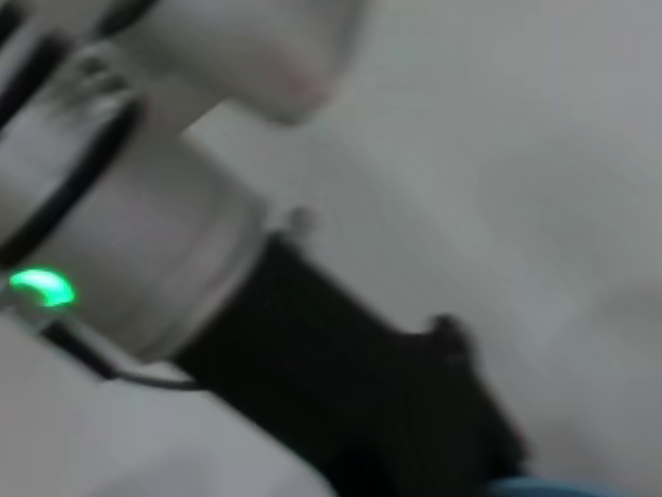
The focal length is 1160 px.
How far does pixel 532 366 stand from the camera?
497 millimetres

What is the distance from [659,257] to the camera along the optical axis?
19.88 inches

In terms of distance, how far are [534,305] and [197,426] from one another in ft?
0.580

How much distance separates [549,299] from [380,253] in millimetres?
107

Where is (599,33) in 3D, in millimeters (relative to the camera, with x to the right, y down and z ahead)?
(147, -118, 631)

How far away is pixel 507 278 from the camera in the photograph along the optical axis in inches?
21.24

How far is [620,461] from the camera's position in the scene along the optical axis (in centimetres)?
44.7

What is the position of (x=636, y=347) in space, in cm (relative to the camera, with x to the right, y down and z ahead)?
(12.6, 4.1, 47.8)

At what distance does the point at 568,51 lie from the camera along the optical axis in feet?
2.077

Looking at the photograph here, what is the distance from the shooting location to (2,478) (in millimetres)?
622

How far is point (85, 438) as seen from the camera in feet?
2.005

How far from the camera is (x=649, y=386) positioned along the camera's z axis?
462 millimetres

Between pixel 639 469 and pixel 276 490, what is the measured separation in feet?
0.545

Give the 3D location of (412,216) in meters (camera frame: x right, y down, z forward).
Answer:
(0.042, -0.016, 0.600)

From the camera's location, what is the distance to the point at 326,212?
2.082 ft

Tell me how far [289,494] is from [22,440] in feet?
0.606
